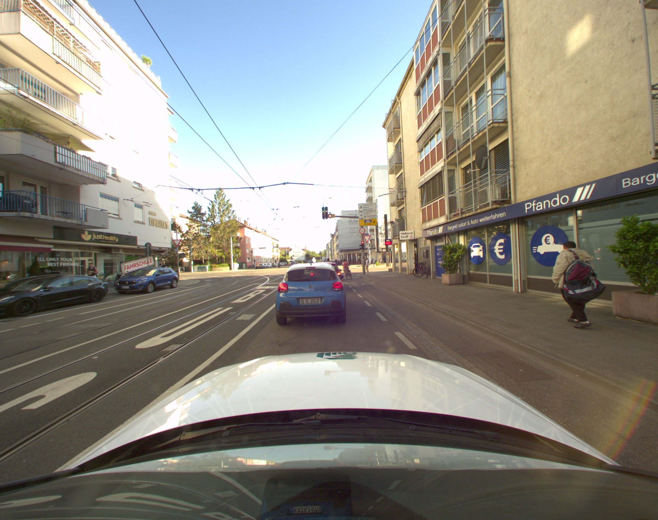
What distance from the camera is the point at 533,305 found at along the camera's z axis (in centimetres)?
629

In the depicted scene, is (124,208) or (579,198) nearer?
(579,198)

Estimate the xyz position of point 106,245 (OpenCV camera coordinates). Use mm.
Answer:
(-15727, -892, 17069)

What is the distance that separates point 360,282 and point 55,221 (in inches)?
666

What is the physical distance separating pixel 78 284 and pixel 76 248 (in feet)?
19.4

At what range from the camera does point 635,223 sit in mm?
4570

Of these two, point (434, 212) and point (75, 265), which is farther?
point (75, 265)

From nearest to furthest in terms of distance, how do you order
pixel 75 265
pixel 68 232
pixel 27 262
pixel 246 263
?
1. pixel 27 262
2. pixel 68 232
3. pixel 75 265
4. pixel 246 263

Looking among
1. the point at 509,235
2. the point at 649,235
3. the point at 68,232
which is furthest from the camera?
the point at 68,232

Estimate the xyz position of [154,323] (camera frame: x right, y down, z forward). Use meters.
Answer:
(-4.74, 1.70, 6.53)

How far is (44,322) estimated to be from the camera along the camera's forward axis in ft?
24.9

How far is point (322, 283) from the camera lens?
5.80 meters

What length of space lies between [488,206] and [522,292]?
122 inches

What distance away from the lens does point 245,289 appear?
1397 centimetres

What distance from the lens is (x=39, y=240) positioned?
1299 centimetres

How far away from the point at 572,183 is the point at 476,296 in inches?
152

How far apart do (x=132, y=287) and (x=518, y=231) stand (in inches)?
755

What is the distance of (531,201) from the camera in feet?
23.3

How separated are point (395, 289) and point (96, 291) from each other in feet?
47.3

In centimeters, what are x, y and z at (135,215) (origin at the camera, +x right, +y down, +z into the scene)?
(-1596, -338, 1981)

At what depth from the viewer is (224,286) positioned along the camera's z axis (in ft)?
54.8

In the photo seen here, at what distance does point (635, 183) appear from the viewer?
4.77 metres

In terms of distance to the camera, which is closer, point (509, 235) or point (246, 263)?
point (509, 235)
